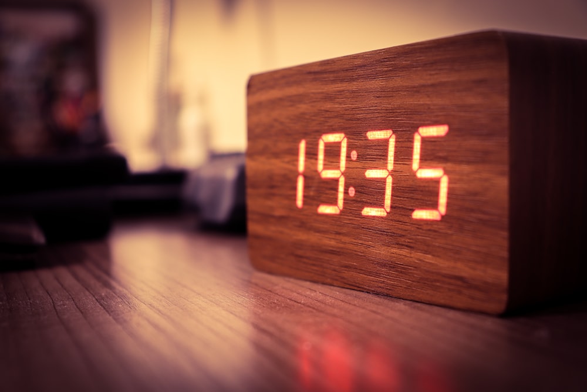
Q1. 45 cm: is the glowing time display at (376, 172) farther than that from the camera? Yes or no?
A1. No.

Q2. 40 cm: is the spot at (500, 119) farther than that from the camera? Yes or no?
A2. No.

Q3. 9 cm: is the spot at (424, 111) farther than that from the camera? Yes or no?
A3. Yes.

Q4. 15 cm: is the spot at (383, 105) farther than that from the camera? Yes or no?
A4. Yes.

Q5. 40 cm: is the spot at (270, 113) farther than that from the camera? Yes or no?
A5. No.

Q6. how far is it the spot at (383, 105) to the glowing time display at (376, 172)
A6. Just about 1.9 cm.

